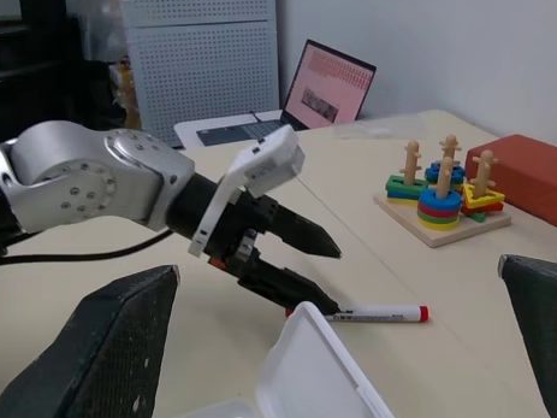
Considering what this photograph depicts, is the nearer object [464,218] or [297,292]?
[297,292]

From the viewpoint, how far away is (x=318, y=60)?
126.0 cm

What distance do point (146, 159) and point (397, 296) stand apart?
0.895ft

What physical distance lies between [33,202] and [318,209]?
1.245 feet

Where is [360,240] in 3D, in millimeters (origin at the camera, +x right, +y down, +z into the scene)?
(96, 38, 552)

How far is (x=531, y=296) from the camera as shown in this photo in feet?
0.293

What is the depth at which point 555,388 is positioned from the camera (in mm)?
80

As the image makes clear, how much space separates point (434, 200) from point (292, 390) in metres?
0.322

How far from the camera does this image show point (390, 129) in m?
0.863

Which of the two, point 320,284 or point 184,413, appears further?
point 320,284

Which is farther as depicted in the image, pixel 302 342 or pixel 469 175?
pixel 469 175

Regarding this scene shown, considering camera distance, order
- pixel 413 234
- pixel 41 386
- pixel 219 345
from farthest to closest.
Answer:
pixel 413 234
pixel 219 345
pixel 41 386

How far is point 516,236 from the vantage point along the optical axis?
0.558m

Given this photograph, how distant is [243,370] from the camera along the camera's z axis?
37.4cm

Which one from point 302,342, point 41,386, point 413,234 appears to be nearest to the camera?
point 41,386

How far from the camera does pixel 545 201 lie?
57.7 centimetres

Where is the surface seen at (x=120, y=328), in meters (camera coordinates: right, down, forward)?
(-0.024, 0.018, 0.073)

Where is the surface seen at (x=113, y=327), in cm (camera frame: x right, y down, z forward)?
(-2.5, 1.8, 7.1)

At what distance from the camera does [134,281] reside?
0.088 m

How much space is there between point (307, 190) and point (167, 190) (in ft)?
1.137

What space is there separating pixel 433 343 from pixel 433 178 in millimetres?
270

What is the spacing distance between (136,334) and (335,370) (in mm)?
218

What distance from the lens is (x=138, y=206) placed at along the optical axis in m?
0.339
